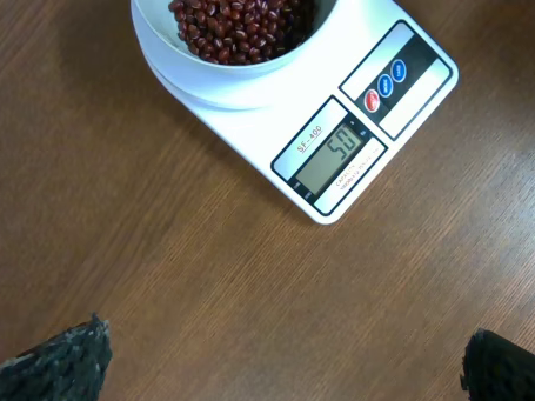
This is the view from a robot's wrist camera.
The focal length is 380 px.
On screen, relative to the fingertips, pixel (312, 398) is lower.
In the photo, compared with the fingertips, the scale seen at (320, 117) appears higher.
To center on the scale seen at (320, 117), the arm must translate right.
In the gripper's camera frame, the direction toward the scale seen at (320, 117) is up.
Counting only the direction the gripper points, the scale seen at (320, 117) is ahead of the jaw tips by 20.0cm.
